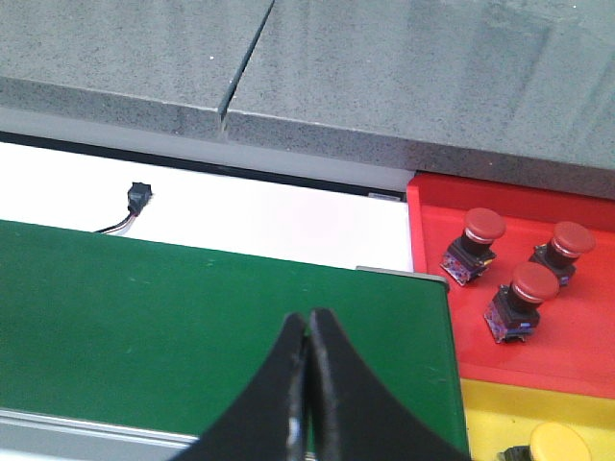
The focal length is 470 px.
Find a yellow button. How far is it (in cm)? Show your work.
Location: (553, 442)
Endpoints: (530, 441), (583, 441)
Size in the image = 583 - 530 = 53 px
True size ~ 3.4 cm
Depth = focal length * true size / size in the image = 470 * 3.4 / 53 = 30.2 cm
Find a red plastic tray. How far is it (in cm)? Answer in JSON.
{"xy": [569, 354], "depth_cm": 43.2}
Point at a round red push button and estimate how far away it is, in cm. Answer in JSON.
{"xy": [571, 235], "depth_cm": 43.6}
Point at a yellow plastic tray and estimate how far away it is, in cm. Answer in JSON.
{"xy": [503, 412], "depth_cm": 38.6}
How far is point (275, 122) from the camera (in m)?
0.50
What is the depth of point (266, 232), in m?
0.51
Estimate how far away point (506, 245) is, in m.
0.53
